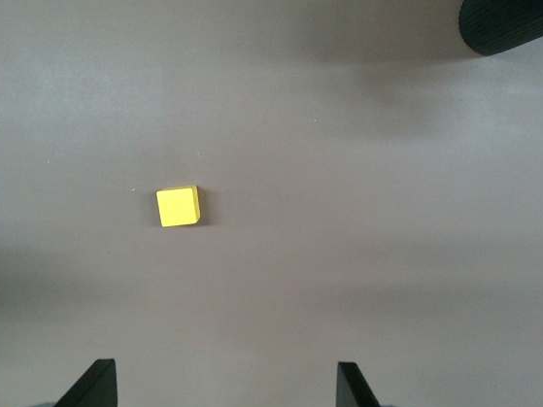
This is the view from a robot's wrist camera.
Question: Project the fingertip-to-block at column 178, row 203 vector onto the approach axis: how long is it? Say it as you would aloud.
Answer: fourteen inches

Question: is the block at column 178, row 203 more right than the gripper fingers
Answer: nope

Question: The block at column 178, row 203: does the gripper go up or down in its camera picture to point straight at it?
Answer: up

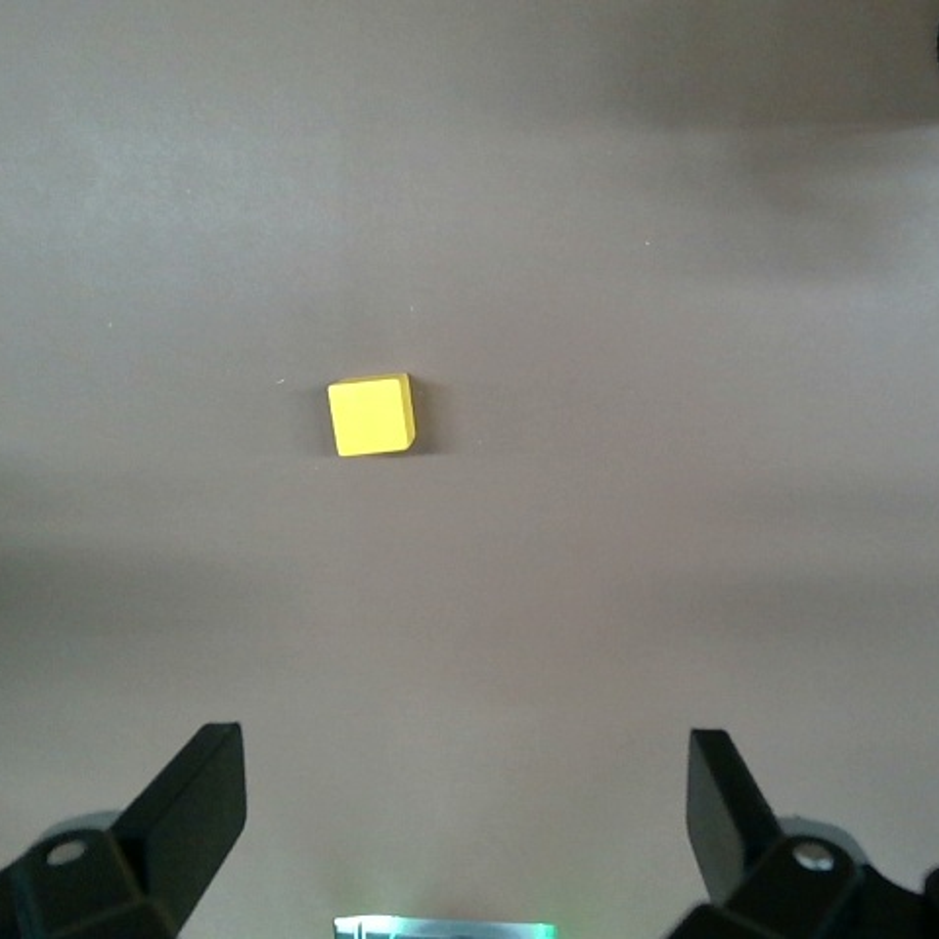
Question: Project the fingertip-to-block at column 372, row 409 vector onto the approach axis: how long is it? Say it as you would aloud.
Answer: fourteen inches

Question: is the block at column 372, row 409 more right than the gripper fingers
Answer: nope

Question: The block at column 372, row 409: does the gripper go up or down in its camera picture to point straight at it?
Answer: up

